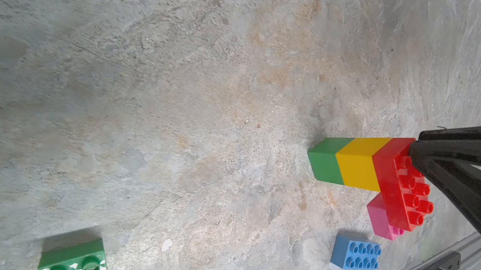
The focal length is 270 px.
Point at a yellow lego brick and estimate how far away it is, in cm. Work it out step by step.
Location: (355, 155)
Endpoints: (356, 187), (365, 138)
Size in the image = √((365 − 356)² + (187 − 138)²) = 50 px
Physical size ≈ 4.2 cm
Depth = focal length × physical size / size in the image = 270 × 4.2 / 50 = 22.7 cm
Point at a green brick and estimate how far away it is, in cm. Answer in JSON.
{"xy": [73, 267], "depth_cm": 15.8}
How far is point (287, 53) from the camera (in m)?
0.24
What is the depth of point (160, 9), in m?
0.18
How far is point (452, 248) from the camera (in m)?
0.52
